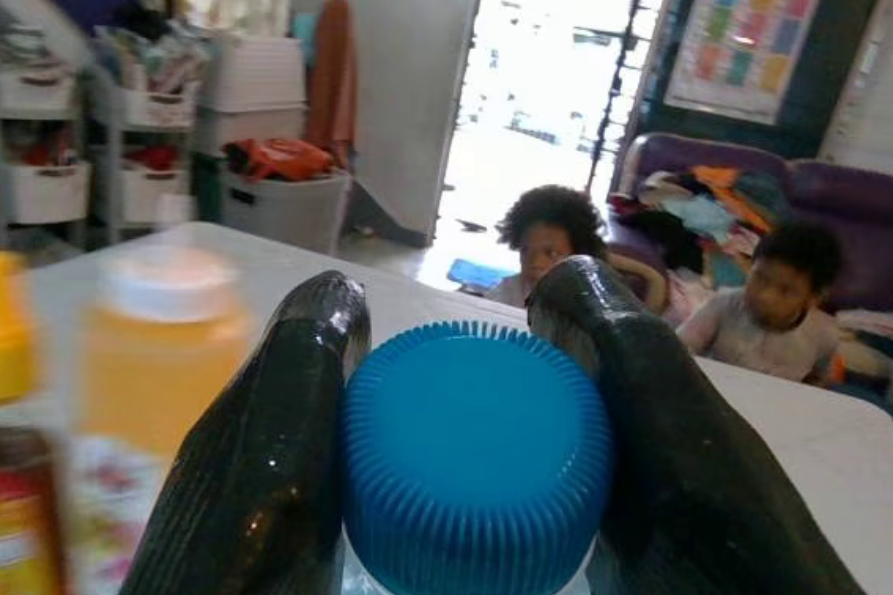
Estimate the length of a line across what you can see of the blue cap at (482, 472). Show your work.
Real size ~ 2.6 cm
Edges: (347, 472), (610, 472)
Size in pixels = 610 - 347 = 263 px
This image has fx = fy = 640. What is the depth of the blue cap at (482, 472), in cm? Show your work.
Depth = focal length * real size / size in pixels = 640 * 2.6 / 263 = 6.3 cm
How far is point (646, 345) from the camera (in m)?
0.070
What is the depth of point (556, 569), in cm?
6.0
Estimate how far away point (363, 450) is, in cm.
6.4
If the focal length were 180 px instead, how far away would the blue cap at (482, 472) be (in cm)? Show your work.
Depth = focal length * real size / size in pixels = 180 * 2.6 / 263 = 1.8 cm
